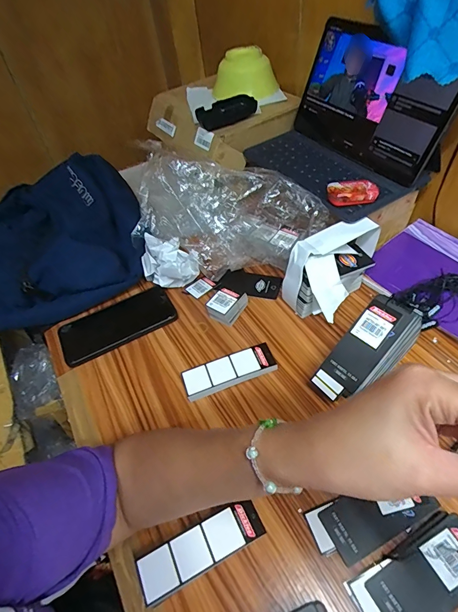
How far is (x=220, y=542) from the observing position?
328mm

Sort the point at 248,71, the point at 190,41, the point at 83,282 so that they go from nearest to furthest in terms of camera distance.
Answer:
the point at 83,282 → the point at 248,71 → the point at 190,41

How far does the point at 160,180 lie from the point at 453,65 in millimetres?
387

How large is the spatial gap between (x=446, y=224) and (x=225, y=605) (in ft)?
1.932

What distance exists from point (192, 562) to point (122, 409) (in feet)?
0.642

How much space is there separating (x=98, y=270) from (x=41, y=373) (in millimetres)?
171

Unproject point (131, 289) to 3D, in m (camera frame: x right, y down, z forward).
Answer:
(-0.163, -0.028, 0.584)

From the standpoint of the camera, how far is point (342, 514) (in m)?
0.347

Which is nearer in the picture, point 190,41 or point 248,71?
point 248,71

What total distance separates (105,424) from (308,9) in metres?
0.733

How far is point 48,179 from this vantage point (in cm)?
65.0

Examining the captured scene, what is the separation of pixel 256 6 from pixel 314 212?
533 mm

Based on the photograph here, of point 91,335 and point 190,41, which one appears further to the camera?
point 190,41

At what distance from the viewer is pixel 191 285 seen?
58.4 cm

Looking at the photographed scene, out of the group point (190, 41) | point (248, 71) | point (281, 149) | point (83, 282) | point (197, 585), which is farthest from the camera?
point (190, 41)

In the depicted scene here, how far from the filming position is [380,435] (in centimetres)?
17.1

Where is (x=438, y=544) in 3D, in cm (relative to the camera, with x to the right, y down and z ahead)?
(18.9, 21.4, 31.7)

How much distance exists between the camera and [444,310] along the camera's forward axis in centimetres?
47.9

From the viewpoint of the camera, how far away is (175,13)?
2.890ft

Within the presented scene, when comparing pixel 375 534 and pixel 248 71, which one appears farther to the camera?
pixel 248 71

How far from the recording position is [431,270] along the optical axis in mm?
535

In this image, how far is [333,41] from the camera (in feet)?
1.852

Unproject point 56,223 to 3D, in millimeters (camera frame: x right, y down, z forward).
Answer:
(-314, -149, 638)
